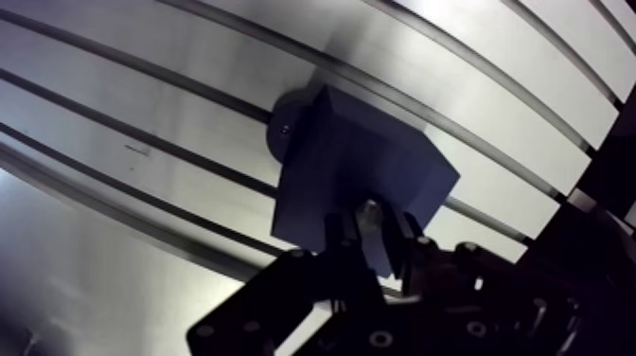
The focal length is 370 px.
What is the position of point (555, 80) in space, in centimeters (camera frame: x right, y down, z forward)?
(18.5, -7.5, 21.4)

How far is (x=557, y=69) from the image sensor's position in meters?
0.21

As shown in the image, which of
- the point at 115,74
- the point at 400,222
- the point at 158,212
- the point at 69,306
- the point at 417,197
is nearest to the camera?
the point at 400,222

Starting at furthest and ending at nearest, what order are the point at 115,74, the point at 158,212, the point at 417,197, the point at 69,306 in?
the point at 69,306
the point at 158,212
the point at 115,74
the point at 417,197

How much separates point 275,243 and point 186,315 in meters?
0.12

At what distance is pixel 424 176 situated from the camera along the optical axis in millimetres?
177

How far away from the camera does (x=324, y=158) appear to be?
0.561ft

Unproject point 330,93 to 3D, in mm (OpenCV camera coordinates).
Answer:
(15, -50, 202)

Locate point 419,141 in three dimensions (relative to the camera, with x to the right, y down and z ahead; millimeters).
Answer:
(65, -23, 197)

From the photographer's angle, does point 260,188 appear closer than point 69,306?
Yes

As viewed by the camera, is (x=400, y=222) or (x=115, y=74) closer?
(x=400, y=222)

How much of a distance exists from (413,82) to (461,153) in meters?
0.07

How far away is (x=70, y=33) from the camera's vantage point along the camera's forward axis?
0.21 m

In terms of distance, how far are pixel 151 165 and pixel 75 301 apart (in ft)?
0.66

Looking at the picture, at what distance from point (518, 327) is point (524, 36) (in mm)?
199

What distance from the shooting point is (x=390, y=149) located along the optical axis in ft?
0.56

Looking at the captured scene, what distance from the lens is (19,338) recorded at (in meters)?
0.37

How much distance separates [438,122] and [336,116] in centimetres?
11.1

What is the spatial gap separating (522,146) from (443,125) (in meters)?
0.07

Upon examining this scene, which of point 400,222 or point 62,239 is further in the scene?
point 62,239

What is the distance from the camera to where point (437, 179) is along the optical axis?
17.8cm

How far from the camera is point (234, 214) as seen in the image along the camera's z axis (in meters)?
0.27

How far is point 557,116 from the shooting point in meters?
0.23
